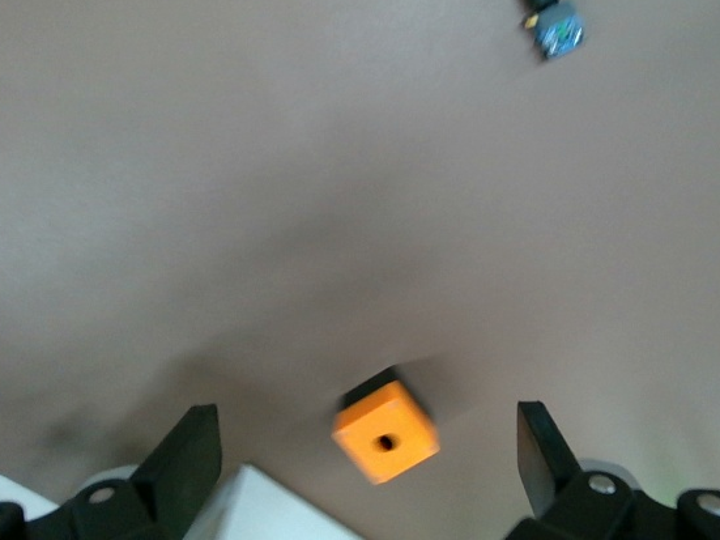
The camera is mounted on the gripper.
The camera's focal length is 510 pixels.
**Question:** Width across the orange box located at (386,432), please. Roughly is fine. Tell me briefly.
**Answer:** Maybe 3 inches.

